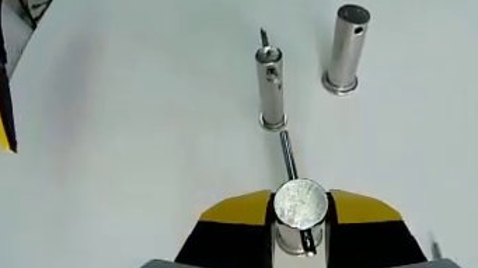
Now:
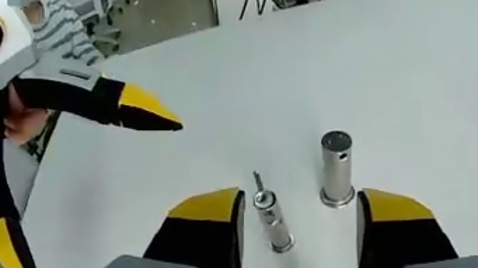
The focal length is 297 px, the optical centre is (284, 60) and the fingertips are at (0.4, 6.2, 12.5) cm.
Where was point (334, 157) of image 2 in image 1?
[348, 31]
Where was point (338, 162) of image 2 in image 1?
[351, 37]
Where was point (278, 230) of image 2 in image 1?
[275, 97]
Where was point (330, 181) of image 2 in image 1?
[335, 64]
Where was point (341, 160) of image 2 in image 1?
[355, 35]
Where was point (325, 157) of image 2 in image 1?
[338, 31]
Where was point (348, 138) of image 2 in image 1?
[366, 13]
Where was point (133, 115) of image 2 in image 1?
out of view
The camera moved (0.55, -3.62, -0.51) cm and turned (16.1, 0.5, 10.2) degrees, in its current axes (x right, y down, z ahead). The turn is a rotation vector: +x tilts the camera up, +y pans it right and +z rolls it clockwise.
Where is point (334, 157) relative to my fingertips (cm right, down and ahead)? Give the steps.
Match in image 1: (348, 31)
Lens distortion: too large to triangulate
Depth by eye ≈ 17.6 cm
Right of the camera ≈ 3.1 cm
Down from the camera ≈ 6.0 cm
From the fingertips = (right, down, depth) − fingertips = (3.1, 6.0, 17.6) − (0.4, 6.2, 12.5) = (2.7, -0.2, 5.1) cm
Between the fingers? no
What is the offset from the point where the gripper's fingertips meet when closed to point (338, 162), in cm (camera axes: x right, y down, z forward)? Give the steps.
Match in image 1: (351, 37)
Lens distortion: too large to triangulate
Depth by eye ≈ 17.7 cm
Right of the camera ≈ 3.4 cm
Down from the camera ≈ 6.4 cm
From the fingertips = (right, down, depth) − fingertips = (3.4, 6.4, 17.7) − (0.4, 6.2, 12.5) = (3.0, 0.2, 5.2) cm
Between the fingers? no
